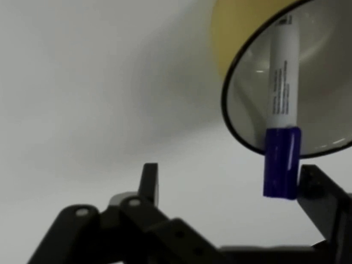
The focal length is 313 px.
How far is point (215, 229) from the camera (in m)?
0.417
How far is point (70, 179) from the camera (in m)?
0.326
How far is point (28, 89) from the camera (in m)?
0.246
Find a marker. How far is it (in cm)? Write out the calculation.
Pixel: (284, 84)
Opposite edges: (268, 106), (297, 107)
Span in pixels = sqrt((297 - 268)**2 + (107 - 106)**2) = 29 px
Actual span ~ 1.6 cm
Distance = focal length * actual span / span in pixels = 313 * 1.6 / 29 = 17.3 cm
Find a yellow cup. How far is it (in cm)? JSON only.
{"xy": [245, 24], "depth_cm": 14.1}
